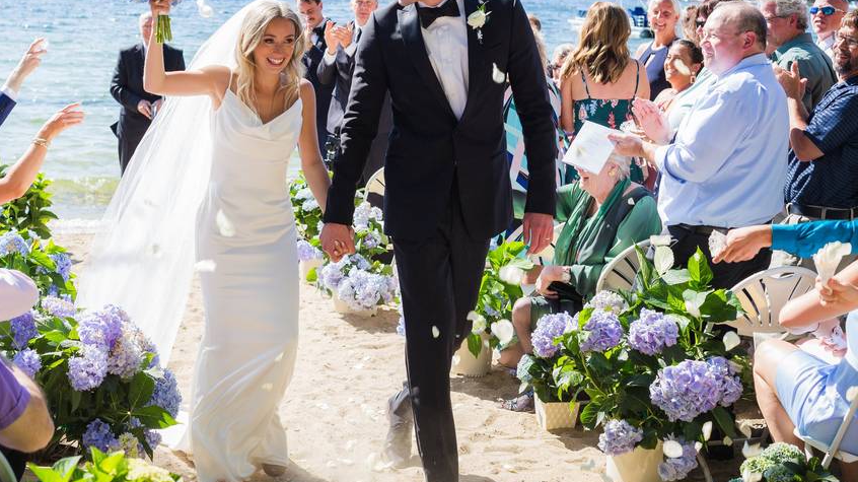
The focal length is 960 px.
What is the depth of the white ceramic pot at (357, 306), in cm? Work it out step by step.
Edges: (330, 297), (377, 309)
Real size ≈ 32.9 cm
Size in the image = sqrt((377 - 330)^2 + (309 - 297)^2) = 49 px
Distance from the camera = focal length * real size / size in the image = 960 * 32.9 / 49 = 644.6 cm
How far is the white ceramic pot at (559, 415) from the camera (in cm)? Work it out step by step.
Edges: (534, 412), (579, 412)
Real size ≈ 21.1 cm
Size in the image = 579 - 534 = 45 px
Distance from the camera = focal length * real size / size in the image = 960 * 21.1 / 45 = 450.1 cm
